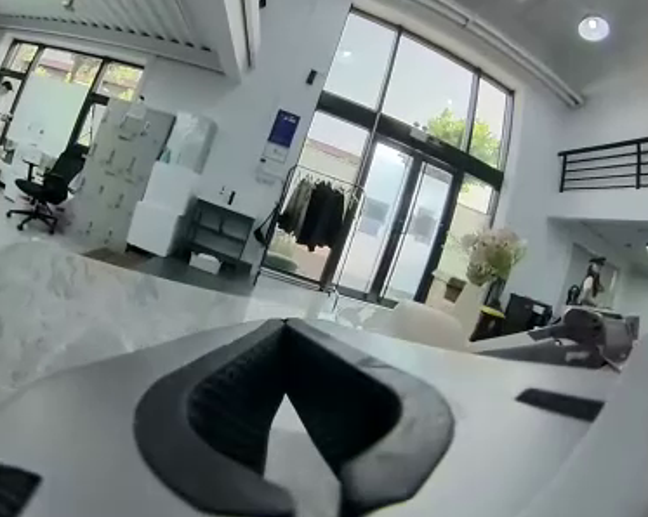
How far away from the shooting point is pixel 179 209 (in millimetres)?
2448

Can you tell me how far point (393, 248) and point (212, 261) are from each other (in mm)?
2508

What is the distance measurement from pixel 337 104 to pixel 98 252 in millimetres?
3534

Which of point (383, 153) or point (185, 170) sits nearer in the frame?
point (185, 170)

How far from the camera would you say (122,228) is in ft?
7.852

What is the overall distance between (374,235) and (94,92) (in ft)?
15.468

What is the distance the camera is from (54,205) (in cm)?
220.4

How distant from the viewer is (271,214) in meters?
3.154

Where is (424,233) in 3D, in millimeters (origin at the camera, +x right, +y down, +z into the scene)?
(1536, -342, 3971)

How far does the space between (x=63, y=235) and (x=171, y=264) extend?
1480mm

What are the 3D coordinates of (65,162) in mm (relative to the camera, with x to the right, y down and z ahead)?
(-3241, -1038, 2193)

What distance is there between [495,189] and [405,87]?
7.675 feet

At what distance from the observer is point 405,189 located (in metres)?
3.754

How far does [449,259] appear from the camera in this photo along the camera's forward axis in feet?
13.639

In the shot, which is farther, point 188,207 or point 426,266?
point 426,266

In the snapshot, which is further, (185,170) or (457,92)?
(457,92)

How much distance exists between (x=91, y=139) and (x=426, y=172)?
16.743ft

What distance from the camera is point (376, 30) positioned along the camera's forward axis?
3126mm

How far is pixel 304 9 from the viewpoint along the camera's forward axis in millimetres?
2639

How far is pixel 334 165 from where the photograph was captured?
11.185 ft

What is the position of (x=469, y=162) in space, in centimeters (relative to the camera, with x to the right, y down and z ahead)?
(240.8, -143.7, 387.1)
